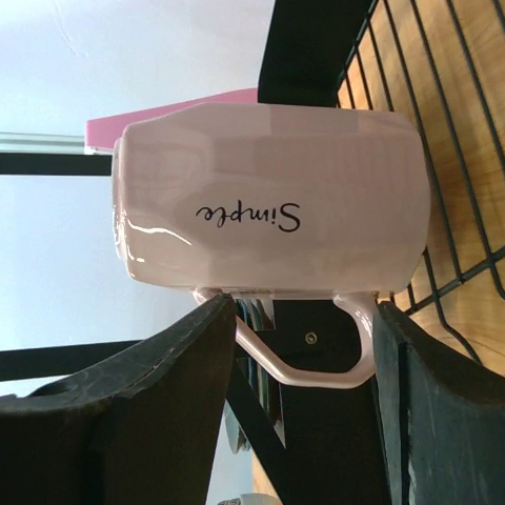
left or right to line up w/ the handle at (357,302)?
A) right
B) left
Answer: A)
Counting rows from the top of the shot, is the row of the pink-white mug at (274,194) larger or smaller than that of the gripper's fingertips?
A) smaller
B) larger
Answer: A)
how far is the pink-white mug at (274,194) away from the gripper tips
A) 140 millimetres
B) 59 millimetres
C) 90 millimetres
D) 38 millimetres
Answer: D)
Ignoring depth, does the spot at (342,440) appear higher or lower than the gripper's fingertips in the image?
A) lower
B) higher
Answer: A)
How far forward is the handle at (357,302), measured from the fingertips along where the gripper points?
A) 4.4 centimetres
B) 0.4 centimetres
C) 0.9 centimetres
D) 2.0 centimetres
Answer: D)
